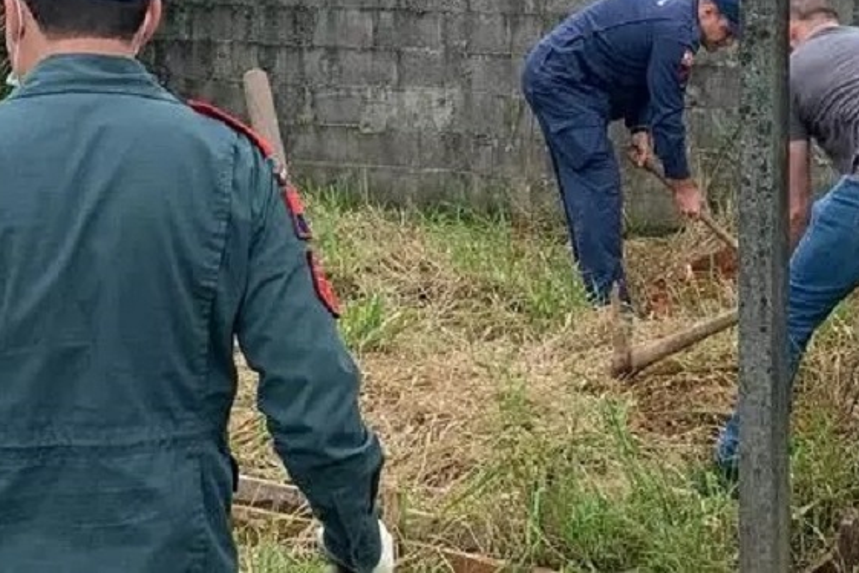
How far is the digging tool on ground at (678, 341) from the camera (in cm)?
559.8
